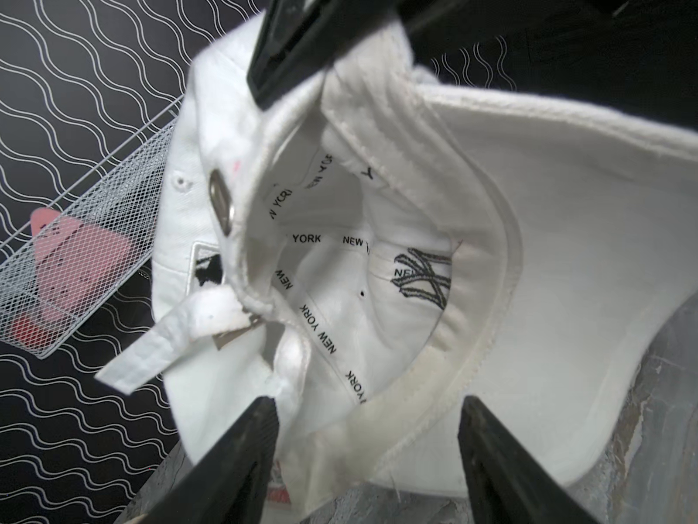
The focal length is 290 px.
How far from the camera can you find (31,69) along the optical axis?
430mm

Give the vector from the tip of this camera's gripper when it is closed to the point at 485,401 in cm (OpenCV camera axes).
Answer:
(5.7, 1.4, 3.7)

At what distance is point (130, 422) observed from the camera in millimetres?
615

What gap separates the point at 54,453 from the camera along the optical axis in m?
0.561

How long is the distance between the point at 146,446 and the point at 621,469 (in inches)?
30.77

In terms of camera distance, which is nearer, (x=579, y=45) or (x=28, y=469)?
(x=579, y=45)

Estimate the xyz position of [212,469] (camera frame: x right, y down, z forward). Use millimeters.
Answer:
(-31, 44, 71)

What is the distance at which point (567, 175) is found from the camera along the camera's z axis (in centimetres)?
7.6

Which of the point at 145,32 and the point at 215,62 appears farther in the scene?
the point at 145,32

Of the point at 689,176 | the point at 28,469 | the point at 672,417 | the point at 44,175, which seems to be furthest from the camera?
the point at 28,469

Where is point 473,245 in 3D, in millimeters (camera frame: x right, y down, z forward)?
(48, -6, 110)

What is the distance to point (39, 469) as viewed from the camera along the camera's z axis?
0.555 metres

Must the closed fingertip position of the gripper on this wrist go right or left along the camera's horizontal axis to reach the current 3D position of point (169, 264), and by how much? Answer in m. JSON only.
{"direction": "left", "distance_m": 0.108}

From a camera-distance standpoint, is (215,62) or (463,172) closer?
(463,172)

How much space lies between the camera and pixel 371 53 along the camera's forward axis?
78mm

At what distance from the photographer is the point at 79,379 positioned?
553 mm

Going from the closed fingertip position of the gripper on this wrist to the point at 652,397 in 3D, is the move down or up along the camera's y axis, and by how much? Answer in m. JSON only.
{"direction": "down", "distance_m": 0.079}

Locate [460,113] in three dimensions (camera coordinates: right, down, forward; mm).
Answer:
(29, -36, 73)

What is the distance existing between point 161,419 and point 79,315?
0.337 m

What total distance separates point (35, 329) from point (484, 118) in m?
0.540

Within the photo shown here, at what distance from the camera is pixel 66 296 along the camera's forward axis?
0.397 m

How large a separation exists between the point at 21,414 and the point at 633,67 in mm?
1021

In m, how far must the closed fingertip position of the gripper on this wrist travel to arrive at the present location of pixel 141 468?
0.778

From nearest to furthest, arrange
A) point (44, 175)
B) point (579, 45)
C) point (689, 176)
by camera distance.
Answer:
point (689, 176), point (579, 45), point (44, 175)

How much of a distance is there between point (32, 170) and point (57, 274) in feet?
0.626

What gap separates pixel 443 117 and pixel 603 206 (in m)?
0.053

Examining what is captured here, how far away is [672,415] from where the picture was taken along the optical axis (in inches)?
10.27
